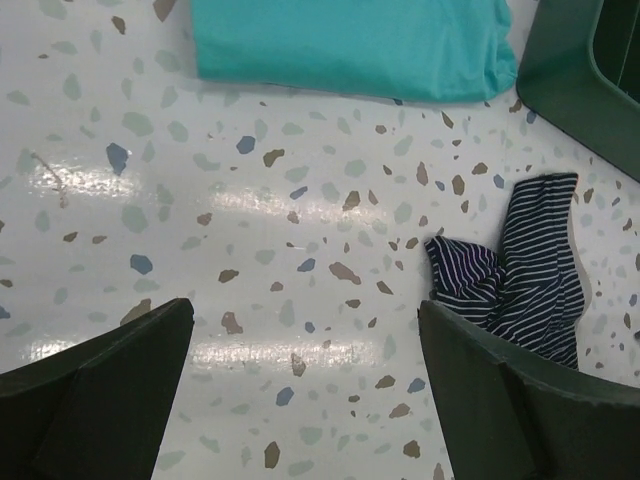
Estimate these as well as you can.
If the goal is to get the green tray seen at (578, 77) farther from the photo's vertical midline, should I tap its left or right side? Left.
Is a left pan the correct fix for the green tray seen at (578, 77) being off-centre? No.
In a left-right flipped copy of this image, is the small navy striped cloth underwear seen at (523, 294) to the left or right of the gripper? Left.
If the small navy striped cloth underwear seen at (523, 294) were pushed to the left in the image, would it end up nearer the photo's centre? Yes.
